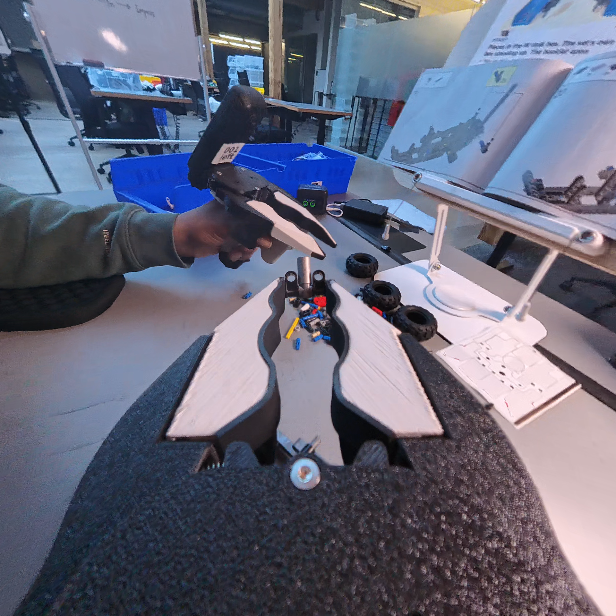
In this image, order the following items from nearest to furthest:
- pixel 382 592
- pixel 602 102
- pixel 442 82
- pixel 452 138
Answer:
pixel 382 592 → pixel 602 102 → pixel 452 138 → pixel 442 82

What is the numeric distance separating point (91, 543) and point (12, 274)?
1.328 feet

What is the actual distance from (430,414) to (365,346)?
29 mm

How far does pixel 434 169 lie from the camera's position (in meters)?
0.33

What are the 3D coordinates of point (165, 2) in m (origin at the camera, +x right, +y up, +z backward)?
(-0.935, 2.002, -1.691)

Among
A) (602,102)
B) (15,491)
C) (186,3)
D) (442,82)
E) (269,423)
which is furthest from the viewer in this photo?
(186,3)

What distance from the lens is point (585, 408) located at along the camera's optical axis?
0.28m

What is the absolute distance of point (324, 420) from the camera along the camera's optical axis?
249mm

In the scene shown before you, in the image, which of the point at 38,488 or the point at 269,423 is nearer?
the point at 269,423

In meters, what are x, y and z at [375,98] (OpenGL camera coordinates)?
(1.231, 3.796, -4.687)

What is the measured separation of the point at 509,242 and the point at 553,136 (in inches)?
78.09

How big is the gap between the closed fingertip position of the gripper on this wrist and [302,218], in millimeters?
191

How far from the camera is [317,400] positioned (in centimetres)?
26.4

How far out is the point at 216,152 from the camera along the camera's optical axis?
10.96 inches

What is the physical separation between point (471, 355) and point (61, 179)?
378.7cm

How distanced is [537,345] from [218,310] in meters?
0.44

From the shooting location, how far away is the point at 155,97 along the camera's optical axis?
2.17m

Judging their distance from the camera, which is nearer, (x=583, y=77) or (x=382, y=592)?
(x=382, y=592)

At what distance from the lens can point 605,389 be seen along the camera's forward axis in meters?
0.31

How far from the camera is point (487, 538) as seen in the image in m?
0.04

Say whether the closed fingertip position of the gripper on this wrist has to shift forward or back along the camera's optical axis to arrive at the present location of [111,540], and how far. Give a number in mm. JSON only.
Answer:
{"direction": "back", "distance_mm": 110}

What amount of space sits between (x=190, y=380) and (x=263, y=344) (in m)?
0.03

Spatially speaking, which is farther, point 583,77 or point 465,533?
point 583,77

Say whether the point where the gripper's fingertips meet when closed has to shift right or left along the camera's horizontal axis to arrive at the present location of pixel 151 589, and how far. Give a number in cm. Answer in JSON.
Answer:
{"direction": "left", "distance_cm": 2.3}

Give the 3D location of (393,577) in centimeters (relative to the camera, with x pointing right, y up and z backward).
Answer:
(1.3, -4.1, -4.0)

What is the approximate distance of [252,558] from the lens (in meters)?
0.04

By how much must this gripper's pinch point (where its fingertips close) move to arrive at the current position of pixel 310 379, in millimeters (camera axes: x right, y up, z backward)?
(2, -93, -129)
